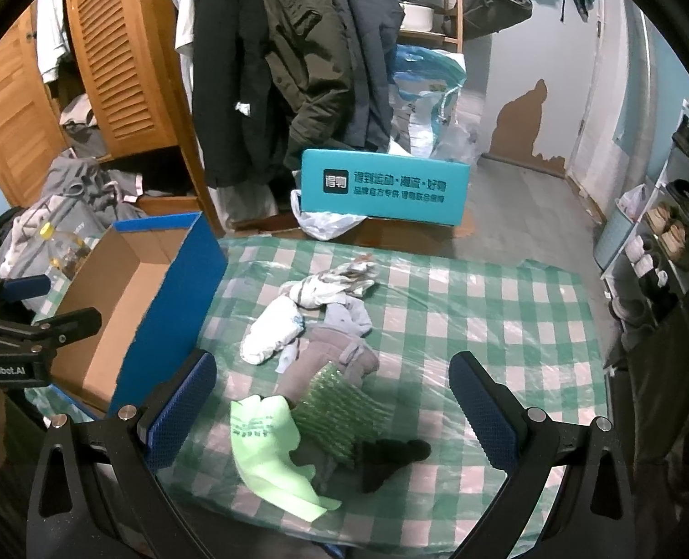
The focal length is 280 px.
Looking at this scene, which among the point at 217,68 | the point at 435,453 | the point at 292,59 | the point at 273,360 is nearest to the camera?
the point at 435,453

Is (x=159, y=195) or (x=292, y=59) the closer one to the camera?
(x=292, y=59)

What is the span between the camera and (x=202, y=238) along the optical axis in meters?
0.352

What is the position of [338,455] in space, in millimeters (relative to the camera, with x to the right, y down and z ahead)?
(-4, 175, 240)

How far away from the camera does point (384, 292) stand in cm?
40.0

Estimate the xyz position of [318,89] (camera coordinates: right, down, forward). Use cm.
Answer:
(-4.6, -36.1, 44.5)

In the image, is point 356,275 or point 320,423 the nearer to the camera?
point 320,423

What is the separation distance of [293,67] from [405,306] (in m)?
0.569

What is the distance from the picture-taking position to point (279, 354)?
13.50 inches

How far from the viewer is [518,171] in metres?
1.332

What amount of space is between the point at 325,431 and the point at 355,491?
80 mm

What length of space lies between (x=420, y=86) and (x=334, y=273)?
43.4 cm

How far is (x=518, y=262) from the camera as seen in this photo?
0.905m

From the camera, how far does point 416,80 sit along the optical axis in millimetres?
454

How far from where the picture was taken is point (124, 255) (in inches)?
16.12

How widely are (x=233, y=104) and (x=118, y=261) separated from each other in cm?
42.1

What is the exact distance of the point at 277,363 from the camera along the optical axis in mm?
335

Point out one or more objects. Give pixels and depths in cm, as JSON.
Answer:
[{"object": "bench", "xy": [504, 309], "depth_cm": 36.9}]
